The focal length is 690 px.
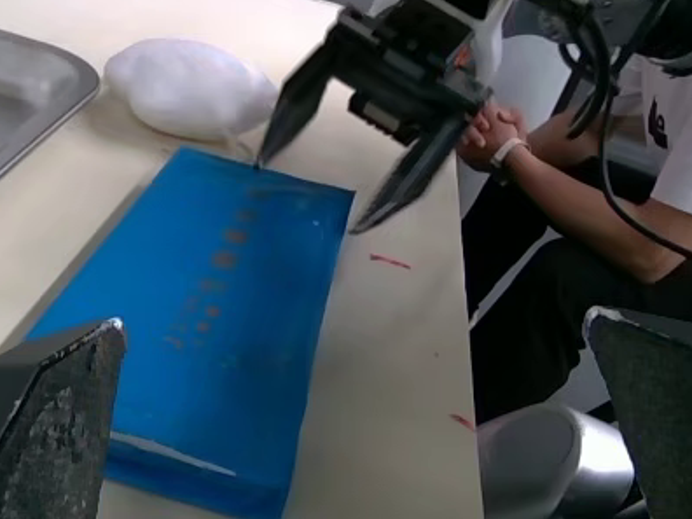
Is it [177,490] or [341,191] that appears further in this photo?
[341,191]

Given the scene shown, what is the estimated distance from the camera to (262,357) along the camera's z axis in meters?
0.219

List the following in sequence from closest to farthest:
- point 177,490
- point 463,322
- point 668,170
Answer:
point 177,490, point 463,322, point 668,170

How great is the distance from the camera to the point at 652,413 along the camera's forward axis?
0.088m

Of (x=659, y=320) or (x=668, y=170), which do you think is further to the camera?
(x=668, y=170)

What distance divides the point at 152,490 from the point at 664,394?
0.479ft

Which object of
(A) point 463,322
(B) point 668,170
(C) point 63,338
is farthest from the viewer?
(B) point 668,170

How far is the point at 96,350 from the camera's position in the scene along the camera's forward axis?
0.086 meters

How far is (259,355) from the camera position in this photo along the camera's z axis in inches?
8.63

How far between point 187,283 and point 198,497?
0.079 m

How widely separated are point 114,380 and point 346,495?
0.135 meters

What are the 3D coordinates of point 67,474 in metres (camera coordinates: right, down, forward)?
(-0.032, 0.024, 0.075)

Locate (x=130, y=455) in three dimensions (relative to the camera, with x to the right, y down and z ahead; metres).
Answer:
(-0.058, 0.053, 0.182)

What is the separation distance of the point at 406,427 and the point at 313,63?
171 millimetres

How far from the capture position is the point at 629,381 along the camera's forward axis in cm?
9.4

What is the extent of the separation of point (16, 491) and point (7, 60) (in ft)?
1.173

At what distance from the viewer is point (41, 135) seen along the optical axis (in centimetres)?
29.9

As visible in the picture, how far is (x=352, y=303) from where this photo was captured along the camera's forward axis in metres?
0.293

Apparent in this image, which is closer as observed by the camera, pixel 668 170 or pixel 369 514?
pixel 369 514

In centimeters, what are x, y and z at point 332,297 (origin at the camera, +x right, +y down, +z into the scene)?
(-0.6, 1.6, 29.1)

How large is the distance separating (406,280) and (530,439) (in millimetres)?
203

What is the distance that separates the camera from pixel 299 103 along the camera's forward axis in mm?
315

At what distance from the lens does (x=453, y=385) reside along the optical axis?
268mm
